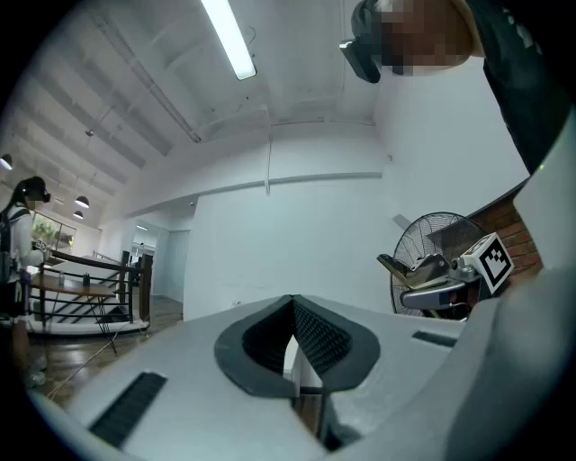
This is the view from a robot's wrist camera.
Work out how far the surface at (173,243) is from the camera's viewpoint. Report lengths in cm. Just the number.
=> 414.2
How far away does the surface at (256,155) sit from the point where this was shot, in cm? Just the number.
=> 165.7
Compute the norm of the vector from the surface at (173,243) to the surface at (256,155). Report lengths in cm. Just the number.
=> 482.9
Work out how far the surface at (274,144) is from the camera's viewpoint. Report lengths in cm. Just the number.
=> 165.2
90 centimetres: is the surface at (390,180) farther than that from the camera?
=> Yes.
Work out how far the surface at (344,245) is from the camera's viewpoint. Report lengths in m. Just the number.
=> 1.168
